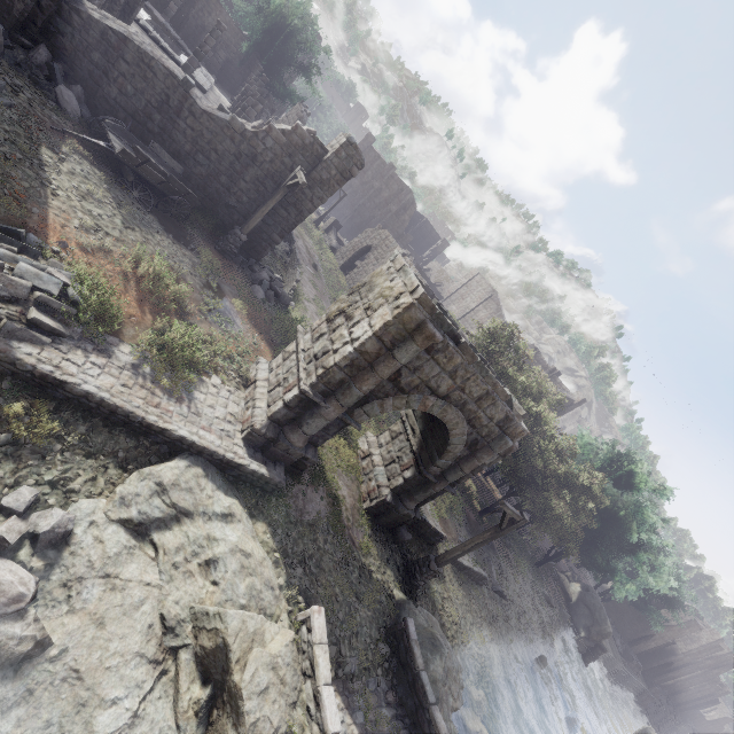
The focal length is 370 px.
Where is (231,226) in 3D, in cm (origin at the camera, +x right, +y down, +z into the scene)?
(-623, -644, 1681)

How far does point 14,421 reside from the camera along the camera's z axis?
249 inches

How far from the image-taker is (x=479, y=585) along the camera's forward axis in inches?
776

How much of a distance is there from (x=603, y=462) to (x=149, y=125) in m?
36.9

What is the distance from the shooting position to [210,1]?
105 ft

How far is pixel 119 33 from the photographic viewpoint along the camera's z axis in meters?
12.0

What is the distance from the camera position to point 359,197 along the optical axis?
56094 millimetres

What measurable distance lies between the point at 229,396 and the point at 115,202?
679cm

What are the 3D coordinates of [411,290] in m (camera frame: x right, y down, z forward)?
(1.05, -1.81, 8.70)

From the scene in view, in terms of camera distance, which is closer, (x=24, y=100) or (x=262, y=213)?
(x=24, y=100)

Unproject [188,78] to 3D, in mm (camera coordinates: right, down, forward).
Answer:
(-6382, -10322, 13133)

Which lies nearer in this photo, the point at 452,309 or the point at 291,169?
the point at 291,169

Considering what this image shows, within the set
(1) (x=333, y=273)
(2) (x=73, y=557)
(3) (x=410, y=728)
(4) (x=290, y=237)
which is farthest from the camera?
(1) (x=333, y=273)

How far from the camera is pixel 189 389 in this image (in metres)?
9.38

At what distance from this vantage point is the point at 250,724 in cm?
595

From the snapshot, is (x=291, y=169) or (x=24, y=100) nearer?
(x=24, y=100)

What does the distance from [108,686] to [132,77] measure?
1707 centimetres

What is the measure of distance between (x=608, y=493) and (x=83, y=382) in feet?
113

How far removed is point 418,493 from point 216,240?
13160 millimetres

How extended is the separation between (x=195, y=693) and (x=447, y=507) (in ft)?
52.9

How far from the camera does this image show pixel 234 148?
1481cm

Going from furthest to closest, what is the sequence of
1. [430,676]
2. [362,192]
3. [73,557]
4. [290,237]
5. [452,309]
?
[362,192] → [452,309] → [290,237] → [430,676] → [73,557]

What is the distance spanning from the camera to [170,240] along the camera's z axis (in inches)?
488
